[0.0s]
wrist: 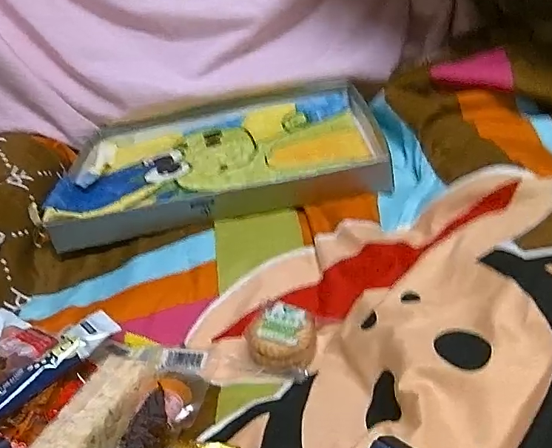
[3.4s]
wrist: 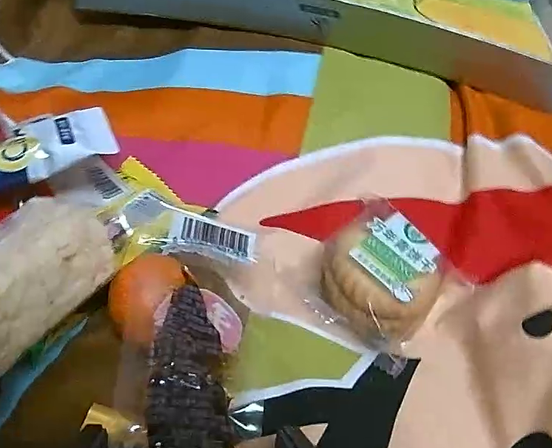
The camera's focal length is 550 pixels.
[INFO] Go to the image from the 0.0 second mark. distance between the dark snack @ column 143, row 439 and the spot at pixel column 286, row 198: 27.9 cm
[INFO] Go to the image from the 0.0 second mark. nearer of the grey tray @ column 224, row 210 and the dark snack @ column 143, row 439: The dark snack
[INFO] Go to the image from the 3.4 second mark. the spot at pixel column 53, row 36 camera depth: 35.1 cm
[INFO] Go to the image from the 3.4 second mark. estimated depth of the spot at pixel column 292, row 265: 24.6 cm
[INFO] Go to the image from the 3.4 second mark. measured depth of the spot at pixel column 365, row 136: 28.6 cm
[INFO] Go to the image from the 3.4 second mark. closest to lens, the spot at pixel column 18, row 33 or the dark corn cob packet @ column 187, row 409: The dark corn cob packet @ column 187, row 409
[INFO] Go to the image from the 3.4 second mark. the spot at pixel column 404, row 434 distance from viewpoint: 17.9 cm
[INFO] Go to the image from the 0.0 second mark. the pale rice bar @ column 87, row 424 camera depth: 31.5 cm
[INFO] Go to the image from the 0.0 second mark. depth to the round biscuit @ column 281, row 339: 39.3 cm
